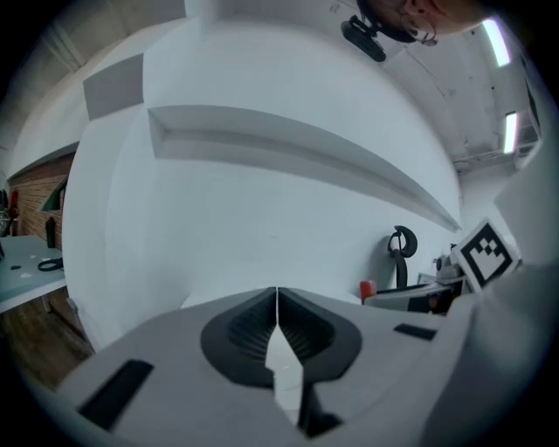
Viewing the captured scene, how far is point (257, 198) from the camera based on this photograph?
20.80 inches

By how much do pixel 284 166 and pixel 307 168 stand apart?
11.1 centimetres

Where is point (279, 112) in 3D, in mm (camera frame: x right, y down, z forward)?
(2, -400, 390)

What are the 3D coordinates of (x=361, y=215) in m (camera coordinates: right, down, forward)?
(0.460, -0.046, 0.672)

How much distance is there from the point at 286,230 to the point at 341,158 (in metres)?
0.487

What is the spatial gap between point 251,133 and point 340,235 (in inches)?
25.23

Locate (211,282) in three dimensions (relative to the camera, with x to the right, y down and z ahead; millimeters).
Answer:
(-275, 241, 476)

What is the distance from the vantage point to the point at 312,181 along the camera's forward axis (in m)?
0.593

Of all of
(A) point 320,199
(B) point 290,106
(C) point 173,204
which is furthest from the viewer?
(A) point 320,199

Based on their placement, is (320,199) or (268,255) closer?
(268,255)

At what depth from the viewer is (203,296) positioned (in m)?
0.463

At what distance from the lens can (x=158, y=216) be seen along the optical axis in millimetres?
423

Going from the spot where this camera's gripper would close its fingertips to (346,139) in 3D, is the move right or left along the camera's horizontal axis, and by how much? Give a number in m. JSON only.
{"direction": "right", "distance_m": 0.273}

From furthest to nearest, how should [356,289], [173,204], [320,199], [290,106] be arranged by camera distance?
[356,289] → [320,199] → [173,204] → [290,106]

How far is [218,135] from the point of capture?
48.4 centimetres

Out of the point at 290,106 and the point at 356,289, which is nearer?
the point at 290,106

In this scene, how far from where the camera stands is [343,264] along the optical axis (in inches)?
25.16

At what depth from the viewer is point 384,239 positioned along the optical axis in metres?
0.735

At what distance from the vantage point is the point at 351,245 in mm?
653

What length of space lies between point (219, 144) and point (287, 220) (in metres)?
0.444

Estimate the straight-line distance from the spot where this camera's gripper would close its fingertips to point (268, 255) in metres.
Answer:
0.439

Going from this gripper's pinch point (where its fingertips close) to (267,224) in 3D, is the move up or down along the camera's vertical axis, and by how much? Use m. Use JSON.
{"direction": "up", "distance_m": 0.047}

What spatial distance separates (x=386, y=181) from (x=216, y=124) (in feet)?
3.463

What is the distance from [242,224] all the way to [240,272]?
0.197 metres

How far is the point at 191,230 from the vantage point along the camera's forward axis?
1.512 ft

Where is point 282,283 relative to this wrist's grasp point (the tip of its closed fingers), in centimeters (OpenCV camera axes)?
(0.6, 21.1, 44.0)

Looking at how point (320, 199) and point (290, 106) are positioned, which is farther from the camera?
point (320, 199)
